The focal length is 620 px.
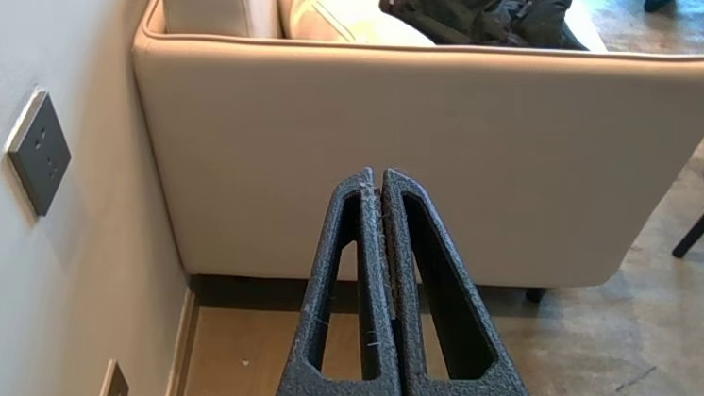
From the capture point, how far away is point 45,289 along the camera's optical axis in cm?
57.6

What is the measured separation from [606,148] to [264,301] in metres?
0.756

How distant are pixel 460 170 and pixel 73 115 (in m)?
0.584

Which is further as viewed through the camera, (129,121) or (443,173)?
(443,173)

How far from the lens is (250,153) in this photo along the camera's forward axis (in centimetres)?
95.1

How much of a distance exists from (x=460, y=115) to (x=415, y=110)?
68 millimetres

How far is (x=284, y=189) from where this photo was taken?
1.011m

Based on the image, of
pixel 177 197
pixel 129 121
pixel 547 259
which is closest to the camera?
pixel 129 121

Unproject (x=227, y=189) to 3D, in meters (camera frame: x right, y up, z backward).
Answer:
(-0.206, 0.012, -1.013)

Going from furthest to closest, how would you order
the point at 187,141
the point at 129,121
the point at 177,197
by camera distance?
the point at 177,197
the point at 187,141
the point at 129,121

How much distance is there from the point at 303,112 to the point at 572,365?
31.59 inches

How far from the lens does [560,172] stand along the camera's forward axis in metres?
0.992

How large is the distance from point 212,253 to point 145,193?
24.1cm

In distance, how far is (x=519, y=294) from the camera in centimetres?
139.0

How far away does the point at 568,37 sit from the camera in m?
1.283

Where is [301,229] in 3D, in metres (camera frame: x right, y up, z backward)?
(-0.091, -0.058, -1.091)

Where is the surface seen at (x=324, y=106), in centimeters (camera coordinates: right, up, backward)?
(-4.1, 13.0, -88.5)

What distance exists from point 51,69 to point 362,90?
1.368 ft

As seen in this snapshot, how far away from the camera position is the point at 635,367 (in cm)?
128.5

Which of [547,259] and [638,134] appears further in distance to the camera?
[547,259]

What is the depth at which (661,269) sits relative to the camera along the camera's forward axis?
1467mm

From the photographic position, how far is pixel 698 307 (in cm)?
139.8

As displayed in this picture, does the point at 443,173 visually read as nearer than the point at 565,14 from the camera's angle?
Yes
